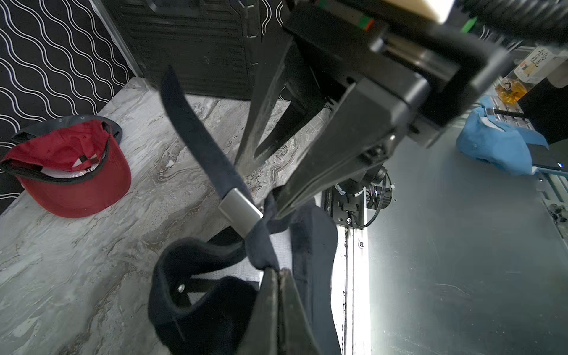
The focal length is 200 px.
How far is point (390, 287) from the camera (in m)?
0.381
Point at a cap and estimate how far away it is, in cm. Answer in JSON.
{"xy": [80, 149], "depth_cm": 49.6}
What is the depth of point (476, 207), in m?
0.466
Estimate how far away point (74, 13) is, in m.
0.537
